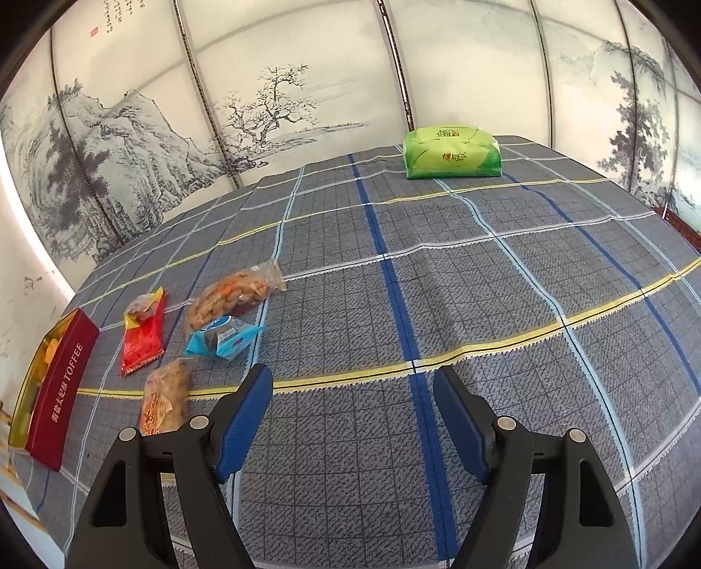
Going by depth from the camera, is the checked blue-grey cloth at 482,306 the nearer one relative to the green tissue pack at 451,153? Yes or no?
Yes

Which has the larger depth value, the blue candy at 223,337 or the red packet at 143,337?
The red packet

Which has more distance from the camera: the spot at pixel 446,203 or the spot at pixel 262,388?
The spot at pixel 446,203

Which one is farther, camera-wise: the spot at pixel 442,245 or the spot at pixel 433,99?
The spot at pixel 433,99

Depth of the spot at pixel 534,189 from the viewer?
26.6 centimetres

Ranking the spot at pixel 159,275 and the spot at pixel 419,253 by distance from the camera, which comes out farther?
The spot at pixel 159,275

